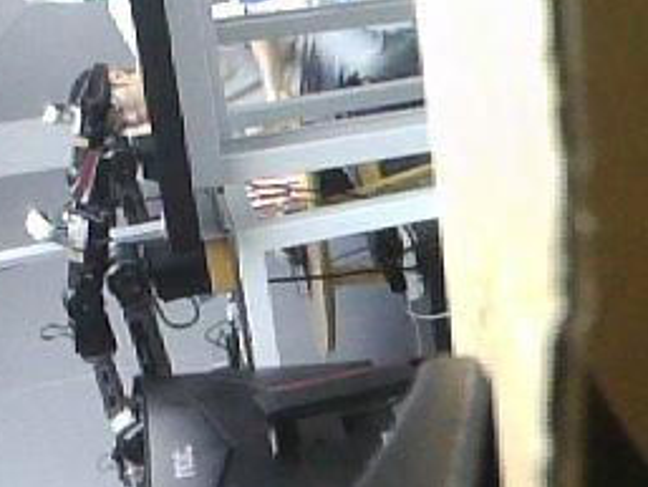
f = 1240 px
farther from lens, pixel [412, 435] or pixel [99, 165]:
Pixel [99, 165].
estimated depth of pixel [286, 304]:
2.39 m.
farther item, pixel [520, 447] vs pixel [170, 314]:
Pixel [170, 314].
depth at pixel [200, 203]:
2.25 m.
